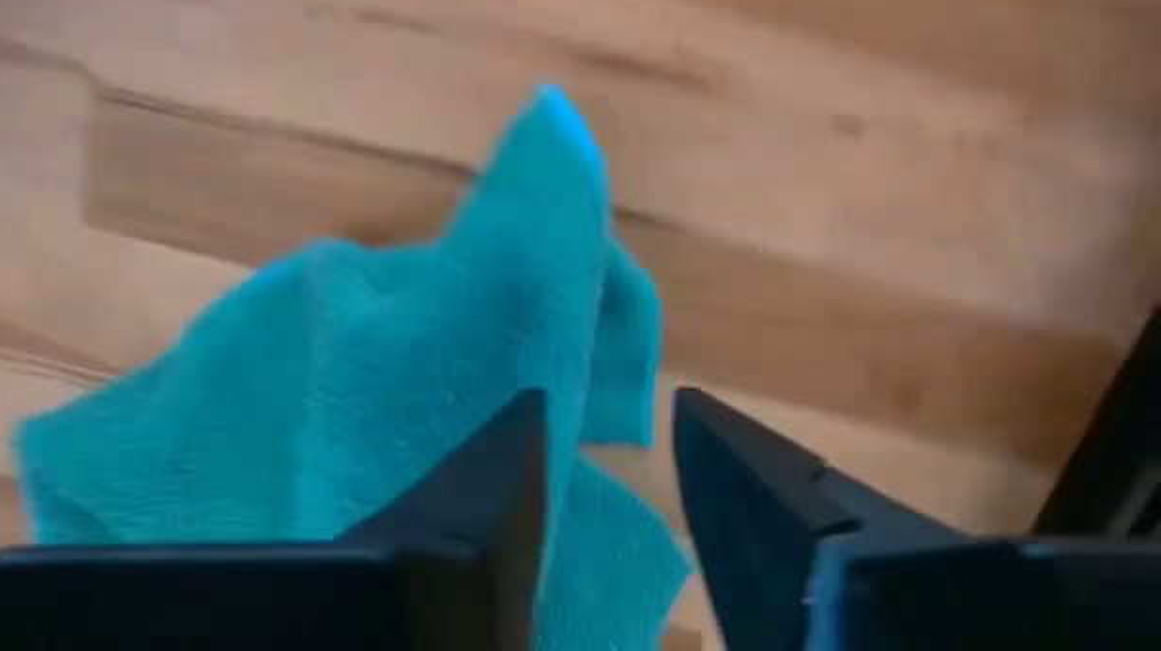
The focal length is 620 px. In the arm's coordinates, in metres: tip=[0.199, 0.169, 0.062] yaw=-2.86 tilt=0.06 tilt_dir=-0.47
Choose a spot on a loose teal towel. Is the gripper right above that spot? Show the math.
Loose teal towel: at (376, 383)
Where the gripper would land: (605, 300)
Offset right in the image ≈ -0.060 m
Offset up in the image ≈ -0.018 m
Image right, in the arm's axes = (cos(yaw), sin(yaw)) = (cos(-2.86), sin(-2.86)) = (-0.961, -0.278)
Image up, in the arm's axes = (-sin(yaw), cos(yaw)) = (0.278, -0.961)
Move = offset right * image right + offset up * image up = -0.060 * (-0.961, -0.278) + (-0.018) * (0.278, -0.961) = (0.053, 0.034) m
Target = tip + move = (0.199, 0.169) + (0.053, 0.034) = (0.252, 0.203) m
Distance to move = sqrt(0.053^2 + 0.034^2) = 0.063 m
Lined up (within 0.02 m)? 0.063 >= 0.02, so no
